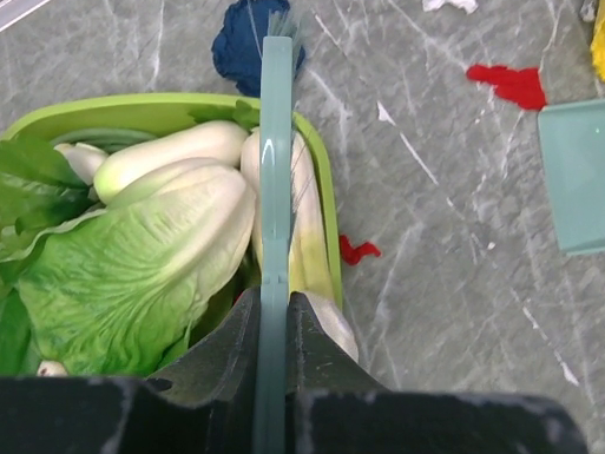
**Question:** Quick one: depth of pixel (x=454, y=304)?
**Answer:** The depth of pixel (x=454, y=304) is 43.0 cm.

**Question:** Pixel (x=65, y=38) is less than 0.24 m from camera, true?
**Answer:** No.

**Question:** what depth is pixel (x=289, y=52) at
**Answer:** Pixel (x=289, y=52) has a depth from the camera of 15.6 cm.

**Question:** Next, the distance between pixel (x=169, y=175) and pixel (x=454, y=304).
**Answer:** Going straight from pixel (x=169, y=175) to pixel (x=454, y=304) covers 28.2 cm.

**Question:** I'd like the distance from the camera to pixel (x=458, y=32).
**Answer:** Looking through the camera, pixel (x=458, y=32) is about 46.3 cm away.

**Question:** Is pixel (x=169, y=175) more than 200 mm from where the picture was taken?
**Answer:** Yes.

